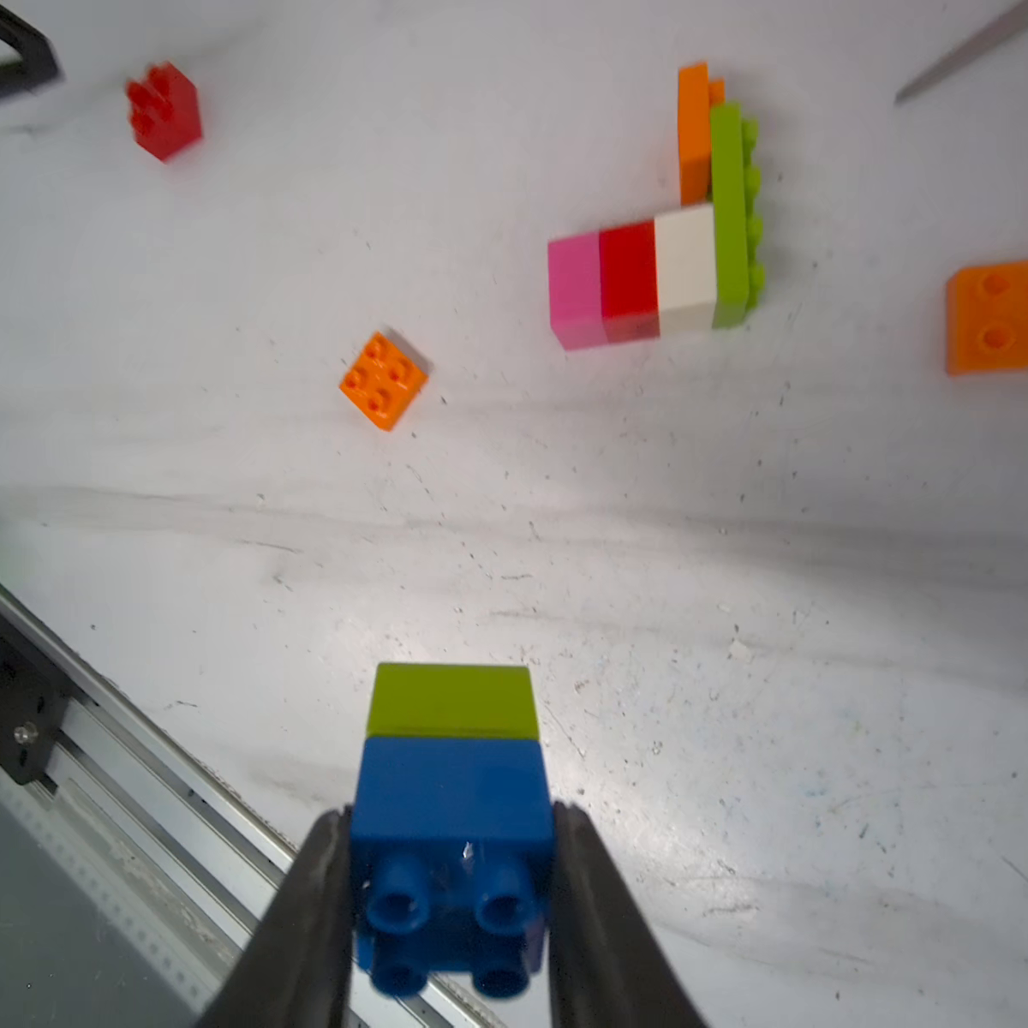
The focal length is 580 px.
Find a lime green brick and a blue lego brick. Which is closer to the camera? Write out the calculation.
Lime green brick: at (433, 701), depth ≈ 10.8 cm
Blue lego brick: at (450, 819), depth ≈ 8.6 cm
Compare the depths: 8.6 < 10.8
Closer: blue lego brick
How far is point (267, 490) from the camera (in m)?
0.300
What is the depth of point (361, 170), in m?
0.285
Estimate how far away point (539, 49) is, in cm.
25.3
